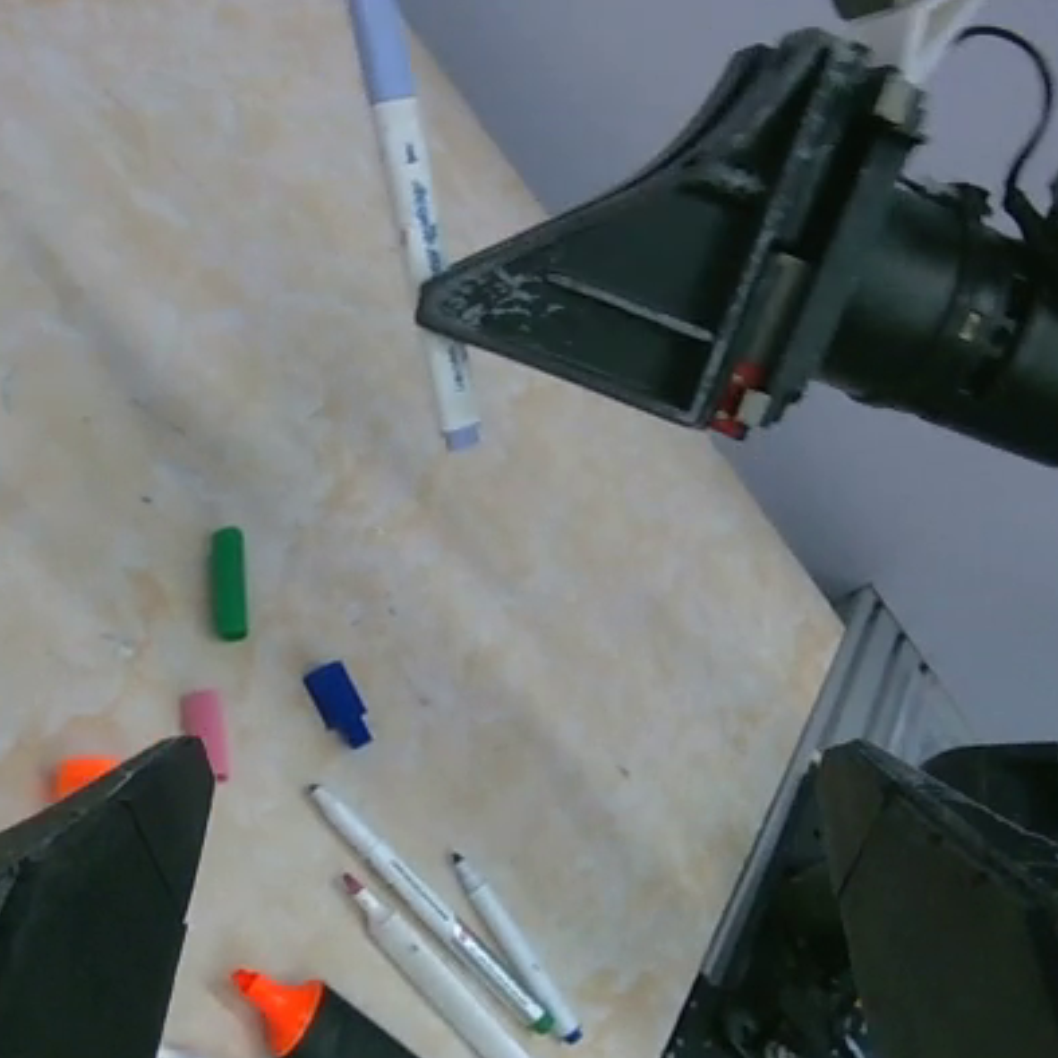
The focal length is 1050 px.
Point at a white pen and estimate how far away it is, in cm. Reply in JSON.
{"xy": [439, 919], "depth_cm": 38.3}
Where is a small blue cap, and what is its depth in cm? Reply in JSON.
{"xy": [393, 38], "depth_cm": 25.9}
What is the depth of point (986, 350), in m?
0.29
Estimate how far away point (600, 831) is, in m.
0.47
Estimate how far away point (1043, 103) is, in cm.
58.2
